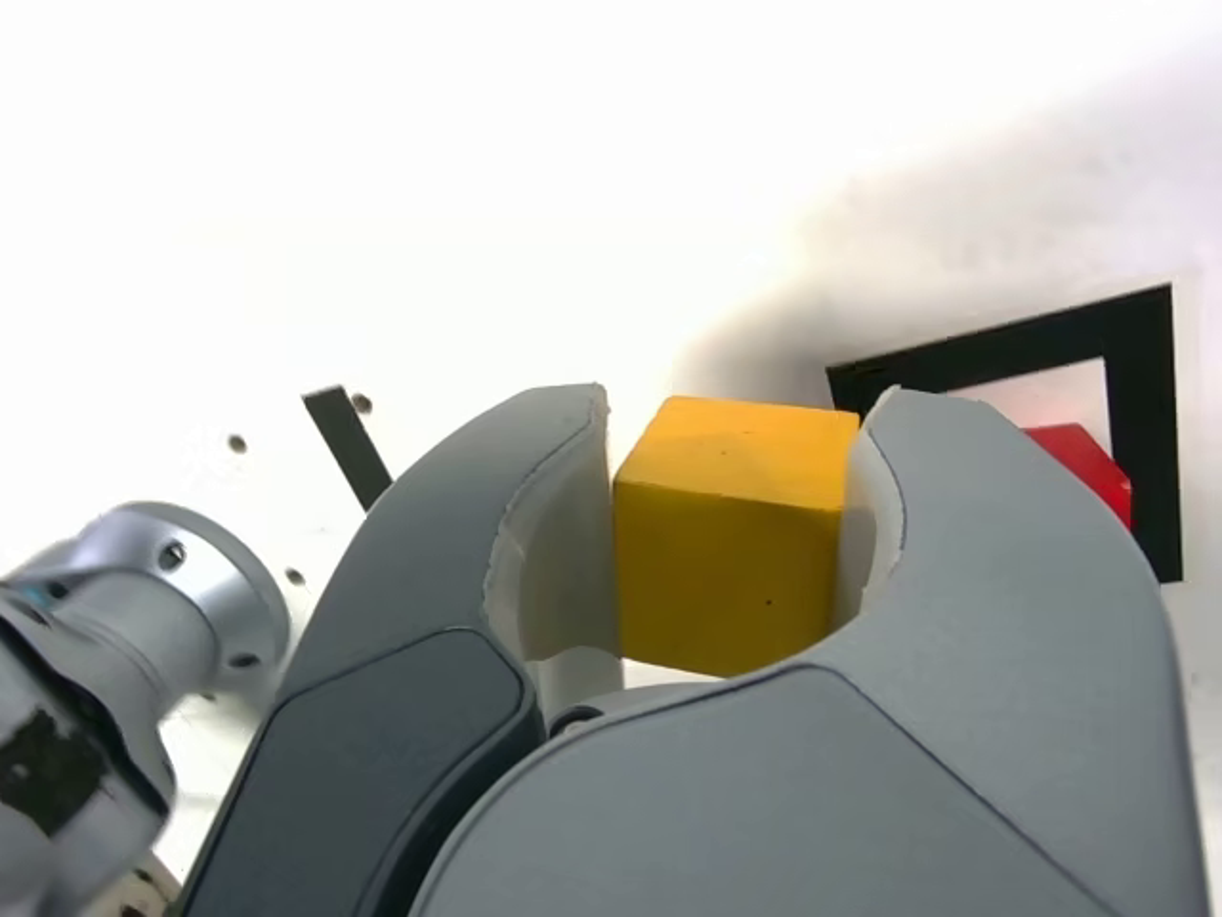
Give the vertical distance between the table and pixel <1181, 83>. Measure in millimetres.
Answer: 0 millimetres.
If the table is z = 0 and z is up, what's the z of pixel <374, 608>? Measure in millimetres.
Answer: 180 millimetres.
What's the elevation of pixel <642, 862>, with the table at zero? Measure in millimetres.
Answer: 205 millimetres.
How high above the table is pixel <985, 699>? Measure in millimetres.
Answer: 188 millimetres.
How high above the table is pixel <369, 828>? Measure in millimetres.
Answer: 203 millimetres.
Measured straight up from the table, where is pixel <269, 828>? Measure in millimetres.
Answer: 204 millimetres.
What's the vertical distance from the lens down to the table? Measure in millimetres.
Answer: 239 millimetres.
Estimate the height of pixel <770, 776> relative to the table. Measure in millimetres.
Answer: 197 millimetres.
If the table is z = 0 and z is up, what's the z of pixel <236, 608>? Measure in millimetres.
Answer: 15 millimetres.
